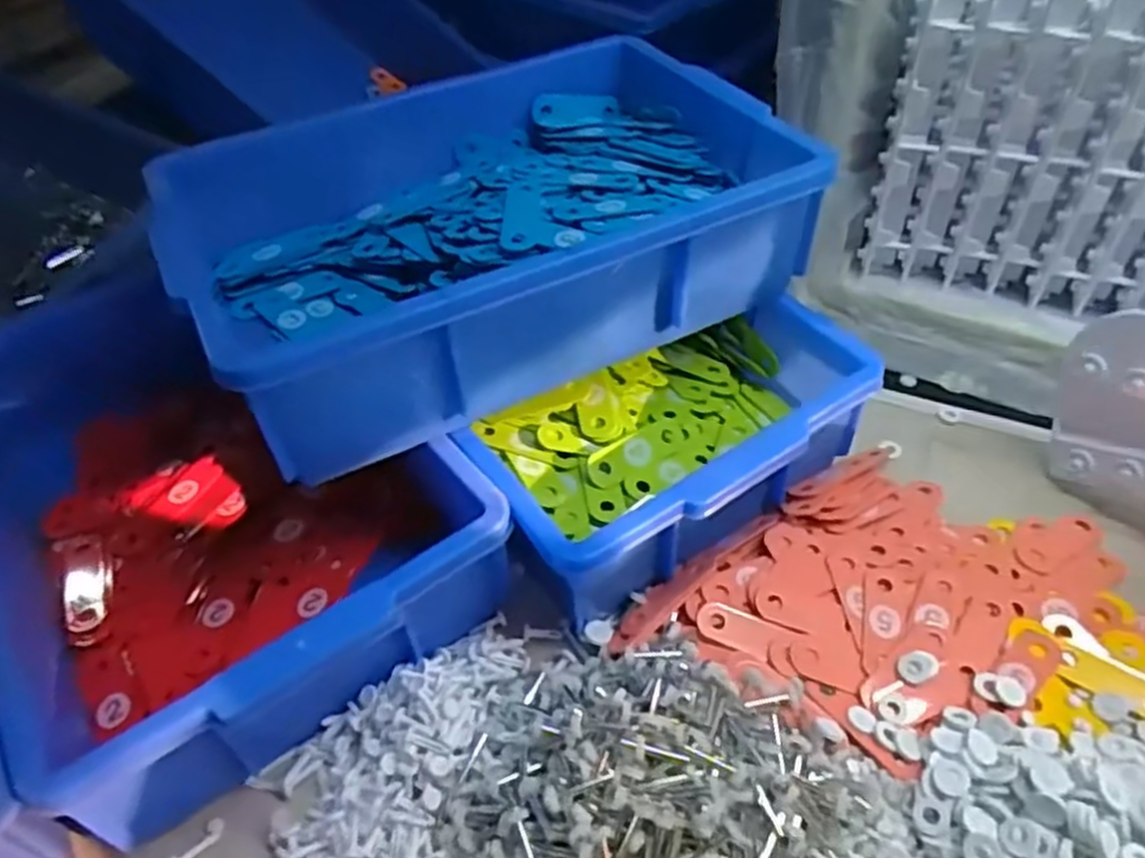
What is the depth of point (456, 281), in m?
0.485
